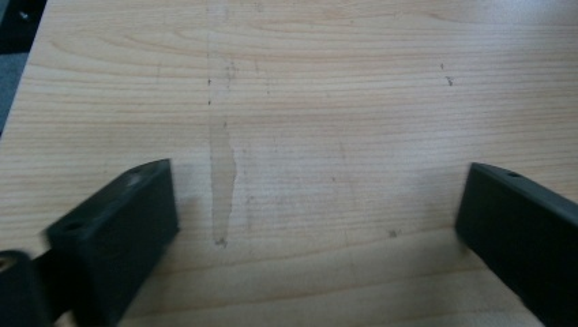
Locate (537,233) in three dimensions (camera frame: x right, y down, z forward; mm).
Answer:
(54, 15, 63)

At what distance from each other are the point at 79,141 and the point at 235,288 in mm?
79

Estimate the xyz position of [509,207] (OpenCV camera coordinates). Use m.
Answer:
(0.052, 0.010, 0.070)

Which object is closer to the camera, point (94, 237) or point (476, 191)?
point (94, 237)

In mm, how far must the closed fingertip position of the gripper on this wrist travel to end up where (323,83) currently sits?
40

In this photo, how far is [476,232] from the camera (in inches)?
3.11

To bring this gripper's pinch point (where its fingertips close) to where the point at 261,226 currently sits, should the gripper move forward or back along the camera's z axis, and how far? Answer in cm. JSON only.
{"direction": "back", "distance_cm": 1.8}

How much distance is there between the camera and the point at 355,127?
0.364 feet

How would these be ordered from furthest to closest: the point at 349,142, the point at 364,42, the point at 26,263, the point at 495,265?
the point at 364,42
the point at 349,142
the point at 495,265
the point at 26,263

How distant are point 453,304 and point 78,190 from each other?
12.6cm

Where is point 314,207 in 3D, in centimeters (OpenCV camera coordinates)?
(0.8, 1.5, 9.8)

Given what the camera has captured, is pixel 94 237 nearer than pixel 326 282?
Yes

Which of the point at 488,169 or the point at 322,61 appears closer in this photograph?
the point at 488,169

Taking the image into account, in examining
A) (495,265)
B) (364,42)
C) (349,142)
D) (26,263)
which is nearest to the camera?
(26,263)

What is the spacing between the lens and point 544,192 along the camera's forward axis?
2.66 inches

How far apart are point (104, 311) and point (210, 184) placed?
4.9 cm

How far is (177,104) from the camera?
11.5 cm

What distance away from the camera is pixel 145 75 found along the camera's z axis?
0.396ft

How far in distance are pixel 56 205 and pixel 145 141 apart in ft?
0.12

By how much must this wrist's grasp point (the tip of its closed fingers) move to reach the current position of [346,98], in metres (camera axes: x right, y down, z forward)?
(0.013, -0.033, 0.002)

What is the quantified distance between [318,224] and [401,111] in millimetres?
55

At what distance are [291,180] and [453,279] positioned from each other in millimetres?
59

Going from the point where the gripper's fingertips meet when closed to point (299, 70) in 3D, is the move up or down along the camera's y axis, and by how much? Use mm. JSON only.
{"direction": "up", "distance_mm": 46}

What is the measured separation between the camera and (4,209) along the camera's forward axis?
98mm

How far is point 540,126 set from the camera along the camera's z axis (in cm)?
11.1

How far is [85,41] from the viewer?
0.422ft

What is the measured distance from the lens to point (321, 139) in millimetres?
109
